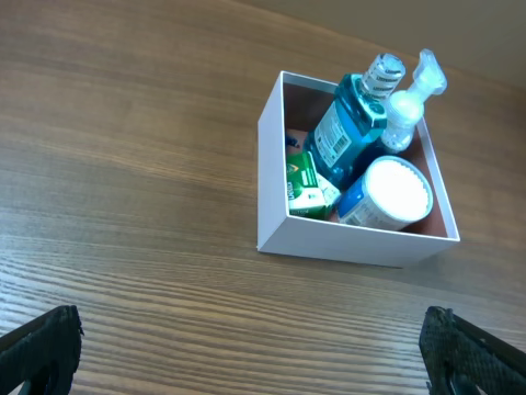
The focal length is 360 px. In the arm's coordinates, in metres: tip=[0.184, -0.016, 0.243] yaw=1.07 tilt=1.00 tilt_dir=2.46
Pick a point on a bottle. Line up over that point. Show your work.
Bottle: pixel (351, 127)
Where the gripper would land: (172, 377)
Offset right in the image ≈ 0.151 m
Offset up in the image ≈ 0.233 m
Image right, in the arm's axes = (cos(yaw), sin(yaw)) = (cos(1.07), sin(1.07)) = (0.480, 0.877)
Image up, in the arm's axes = (-sin(yaw), cos(yaw)) = (-0.877, 0.480)
Move = offset right × image right + offset up × image up = 0.151 × (0.480, 0.877) + 0.233 × (-0.877, 0.480) = (-0.132, 0.244) m
Target = tip + move = (0.184, -0.016) + (-0.132, 0.244) = (0.052, 0.228) m
Length of the move = √((-0.132)² + 0.244²) = 0.277 m
Lined up already (within 0.02 m)? 0.277 ≥ 0.02, so no
